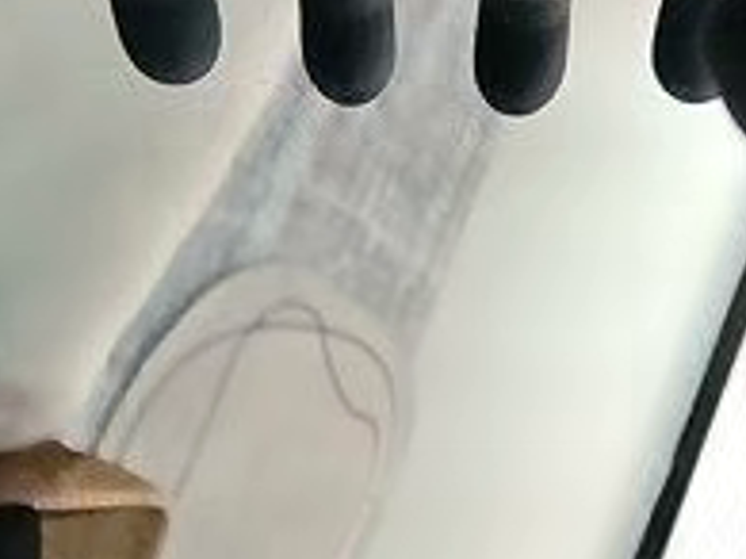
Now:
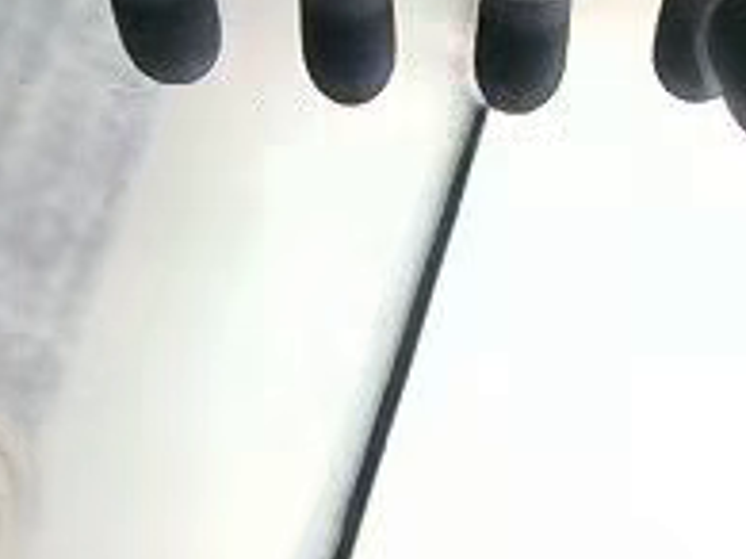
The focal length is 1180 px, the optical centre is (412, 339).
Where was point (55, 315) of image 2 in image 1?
[431, 246]
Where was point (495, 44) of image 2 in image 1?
on the gripper
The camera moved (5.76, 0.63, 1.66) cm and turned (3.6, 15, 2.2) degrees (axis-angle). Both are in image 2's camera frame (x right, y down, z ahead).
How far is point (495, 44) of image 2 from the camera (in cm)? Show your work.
In image 1: it moves with the camera, so can't triangulate
Depth ≈ 15.5 cm
